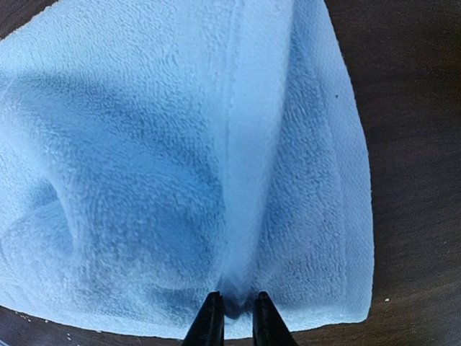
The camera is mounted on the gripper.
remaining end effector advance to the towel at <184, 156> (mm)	15
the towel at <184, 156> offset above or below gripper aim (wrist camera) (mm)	up 58
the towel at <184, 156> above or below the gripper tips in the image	above
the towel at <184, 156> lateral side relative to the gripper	left
